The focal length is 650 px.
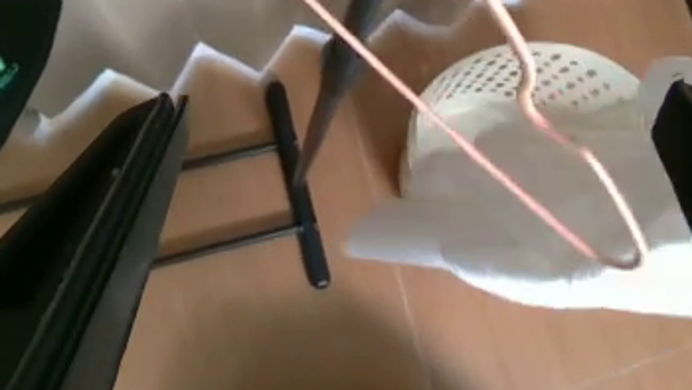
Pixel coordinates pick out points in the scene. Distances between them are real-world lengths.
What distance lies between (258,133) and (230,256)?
240 mm

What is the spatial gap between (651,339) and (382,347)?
0.572m

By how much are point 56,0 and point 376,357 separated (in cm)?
87.4

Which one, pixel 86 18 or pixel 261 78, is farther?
pixel 261 78

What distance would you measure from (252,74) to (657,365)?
3.348ft

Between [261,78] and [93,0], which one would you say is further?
[261,78]

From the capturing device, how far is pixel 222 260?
4.066 feet

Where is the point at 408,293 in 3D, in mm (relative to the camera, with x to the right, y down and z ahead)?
(121, 189, 1285)

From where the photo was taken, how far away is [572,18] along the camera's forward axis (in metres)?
1.404

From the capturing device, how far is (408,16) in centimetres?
135.2

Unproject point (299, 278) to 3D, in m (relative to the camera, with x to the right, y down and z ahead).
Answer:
(-0.088, 0.154, 1.256)

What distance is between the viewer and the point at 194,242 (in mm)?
1236

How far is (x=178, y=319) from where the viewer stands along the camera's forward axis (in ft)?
3.986

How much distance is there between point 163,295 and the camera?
1216 millimetres

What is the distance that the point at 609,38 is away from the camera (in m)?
1.413

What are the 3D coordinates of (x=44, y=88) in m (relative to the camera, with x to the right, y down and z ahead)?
(-0.494, -0.177, 1.071)

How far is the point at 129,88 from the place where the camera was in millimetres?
1247

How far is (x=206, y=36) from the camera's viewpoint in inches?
46.63

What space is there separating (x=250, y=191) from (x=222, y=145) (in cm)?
10.3

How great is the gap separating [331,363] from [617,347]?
59.1 centimetres

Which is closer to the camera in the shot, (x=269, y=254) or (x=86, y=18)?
(x=86, y=18)
